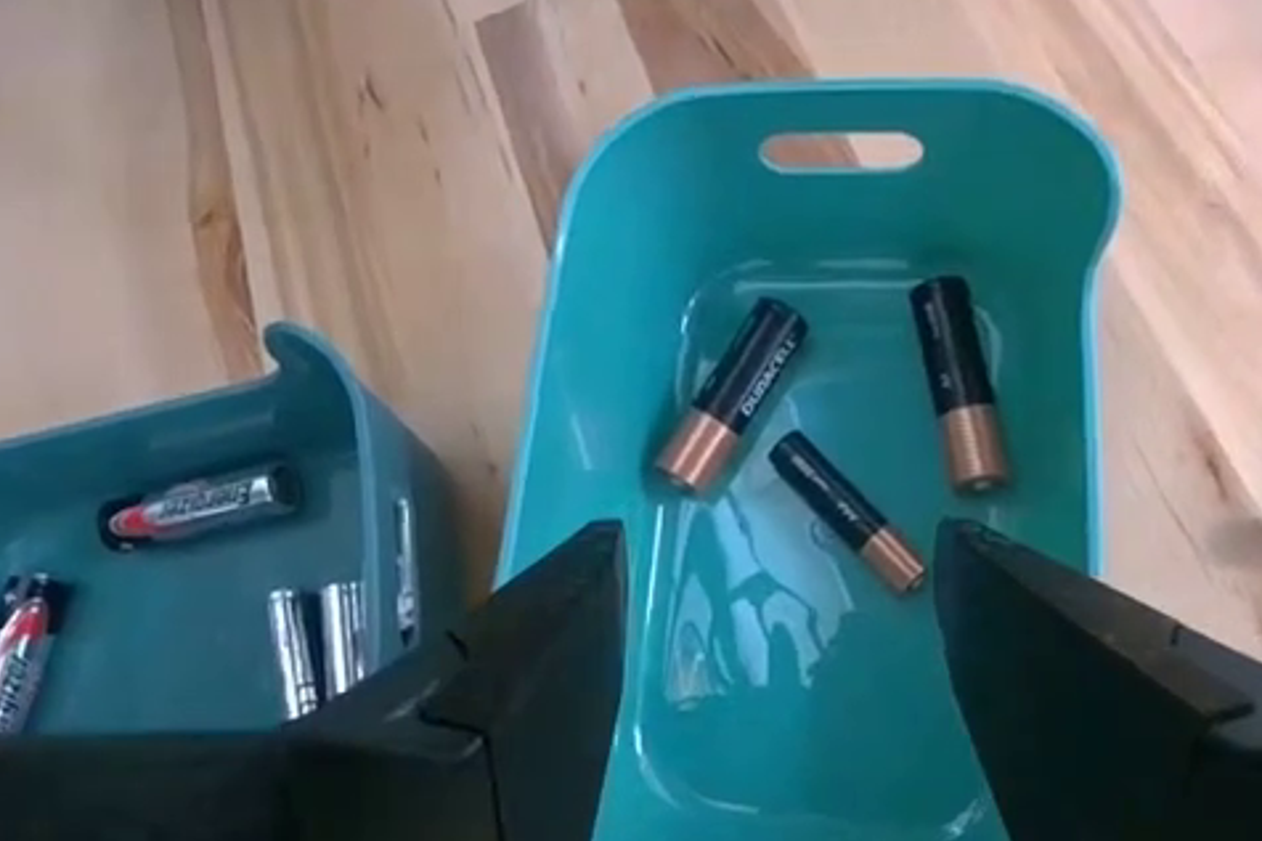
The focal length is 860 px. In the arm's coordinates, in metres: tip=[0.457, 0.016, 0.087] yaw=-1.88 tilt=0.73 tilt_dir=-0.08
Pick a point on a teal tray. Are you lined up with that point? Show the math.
Teal tray: at (1053, 221)
Spot straight below the gripper: (839, 629)
Error right in the image ≈ 0.049 m
Error up in the image ≈ 0.074 m
Image right, in the arm's axes = (cos(yaw), sin(yaw)) = (cos(-1.88), sin(-1.88)) = (-0.304, -0.953)
Image up, in the arm's axes = (-sin(yaw), cos(yaw)) = (0.953, -0.304)
Move = error right × image right + error up × image up = 0.049 × (-0.304, -0.953) + 0.074 × (0.953, -0.304) = (0.056, -0.069) m
New position = tip + move = (0.457, 0.016) + (0.056, -0.069) = (0.513, -0.053) m
Length of the move = √(0.056² + (-0.069)²) = 0.089 m
Lined up (within 0.02 m)? 0.089 ≥ 0.02, so no
